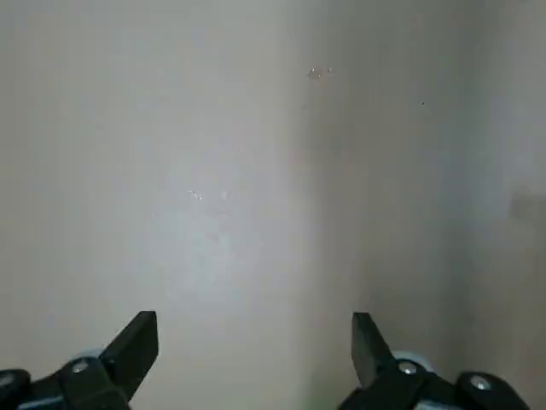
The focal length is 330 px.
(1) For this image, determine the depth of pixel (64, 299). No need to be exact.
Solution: around 0.59 m
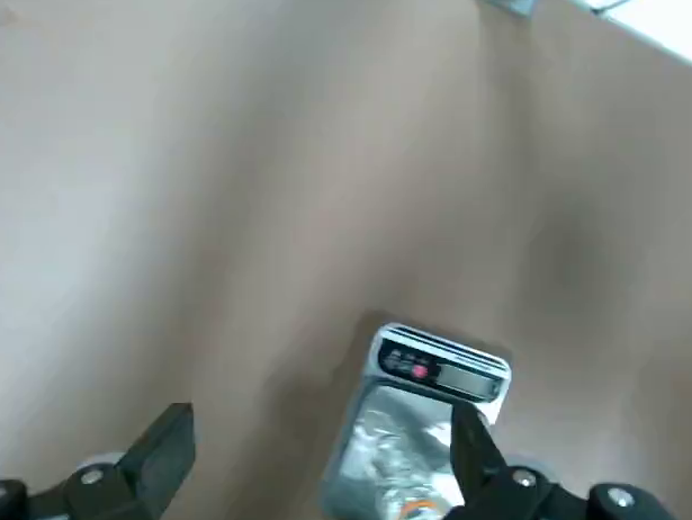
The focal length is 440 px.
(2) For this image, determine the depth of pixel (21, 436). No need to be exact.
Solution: around 0.40 m
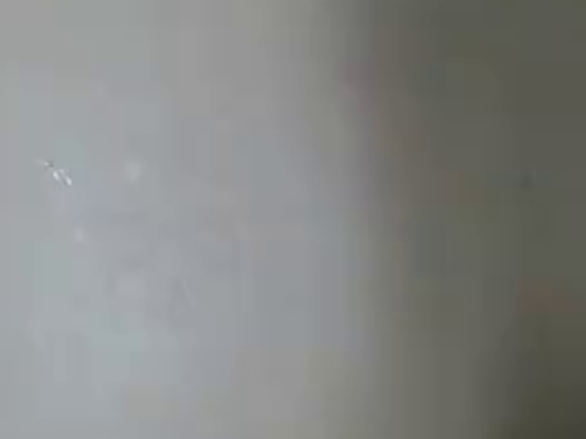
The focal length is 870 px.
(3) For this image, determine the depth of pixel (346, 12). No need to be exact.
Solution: around 0.52 m
